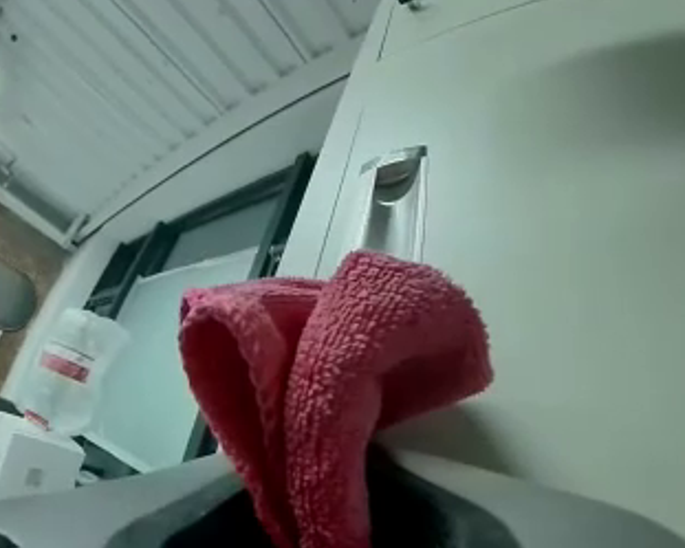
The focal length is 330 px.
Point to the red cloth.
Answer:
(335, 351)

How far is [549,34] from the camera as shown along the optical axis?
7.04 inches

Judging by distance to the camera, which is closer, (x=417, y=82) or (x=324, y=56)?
(x=417, y=82)

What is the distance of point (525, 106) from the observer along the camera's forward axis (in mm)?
160

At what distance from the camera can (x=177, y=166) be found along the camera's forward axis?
2.181m

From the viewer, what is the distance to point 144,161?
2.503 meters

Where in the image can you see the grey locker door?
(679, 234)

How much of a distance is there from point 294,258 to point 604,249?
155 mm

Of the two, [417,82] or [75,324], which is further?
[75,324]

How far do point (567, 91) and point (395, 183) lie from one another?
109 millimetres

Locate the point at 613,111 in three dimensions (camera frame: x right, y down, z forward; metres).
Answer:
(0.131, -0.078, 0.127)

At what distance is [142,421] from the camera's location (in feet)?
4.982

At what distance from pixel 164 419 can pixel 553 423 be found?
1.774 metres

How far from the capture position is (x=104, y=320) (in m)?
1.113

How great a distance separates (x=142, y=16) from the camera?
1.417m

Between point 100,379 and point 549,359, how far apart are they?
4.538 ft

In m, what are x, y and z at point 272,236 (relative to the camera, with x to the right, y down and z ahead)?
(-0.325, -0.174, 1.510)

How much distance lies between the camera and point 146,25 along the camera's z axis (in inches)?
57.90

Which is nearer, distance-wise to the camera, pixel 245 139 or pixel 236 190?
pixel 245 139
